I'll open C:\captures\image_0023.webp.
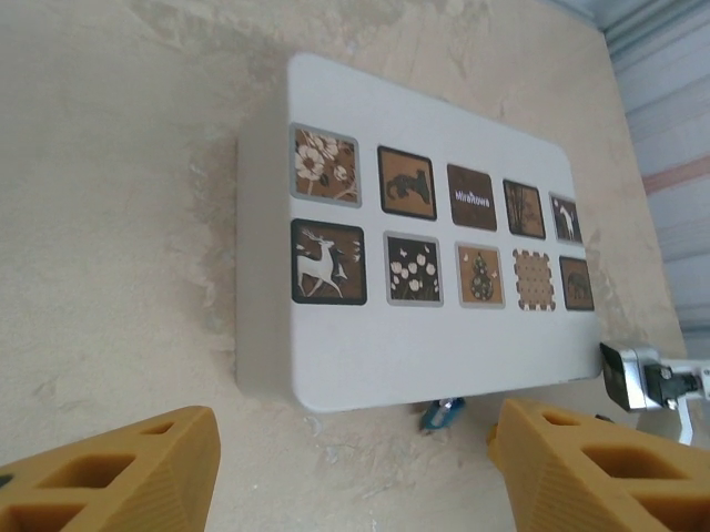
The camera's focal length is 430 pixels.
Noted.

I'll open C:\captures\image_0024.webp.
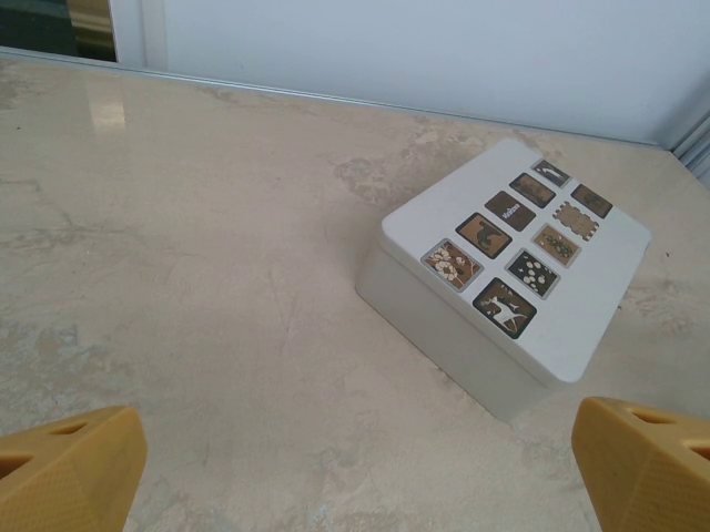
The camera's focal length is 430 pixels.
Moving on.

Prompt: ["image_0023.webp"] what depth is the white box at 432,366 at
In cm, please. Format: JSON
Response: {"answer_cm": 22.2}

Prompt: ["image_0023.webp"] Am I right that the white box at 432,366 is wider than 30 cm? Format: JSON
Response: {"answer": false}

